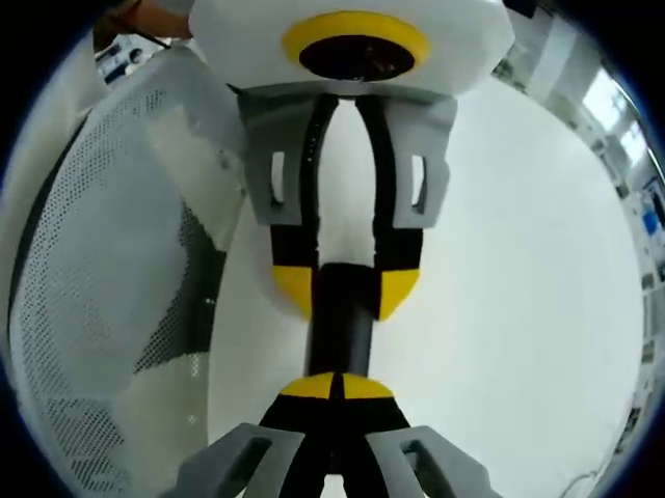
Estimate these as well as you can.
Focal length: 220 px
Operator: From where this photo was taken, how far away is the surface at x=455, y=268?
Robot: approximately 0.158 m
Operator: From where this photo was taken, how far away is the surface at x=234, y=385?
Robot: approximately 0.135 m
Operator: From where this photo was taken, how far away is the surface at x=495, y=216?
Robot: approximately 0.172 m
Operator: From where this photo was taken, how far away is the surface at x=246, y=101?
Robot: approximately 0.065 m
Operator: From where this photo was taken, how far away is the surface at x=317, y=387?
Robot: approximately 0.084 m
Operator: From where this photo was taken, how far away is the surface at x=483, y=184?
Robot: approximately 0.184 m
